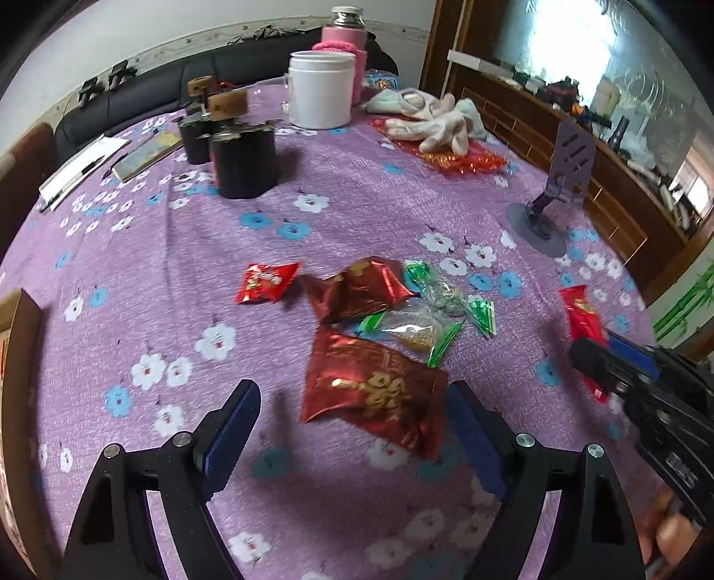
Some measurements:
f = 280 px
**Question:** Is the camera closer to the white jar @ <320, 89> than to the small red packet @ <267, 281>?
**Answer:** No

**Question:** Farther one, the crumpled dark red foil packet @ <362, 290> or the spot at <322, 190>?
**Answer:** spot at <322, 190>

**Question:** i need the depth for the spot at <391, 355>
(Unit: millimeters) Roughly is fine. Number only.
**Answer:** 133

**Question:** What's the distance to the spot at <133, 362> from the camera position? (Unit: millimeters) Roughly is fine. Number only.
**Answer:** 129

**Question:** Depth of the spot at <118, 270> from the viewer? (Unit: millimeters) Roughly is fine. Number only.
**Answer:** 161

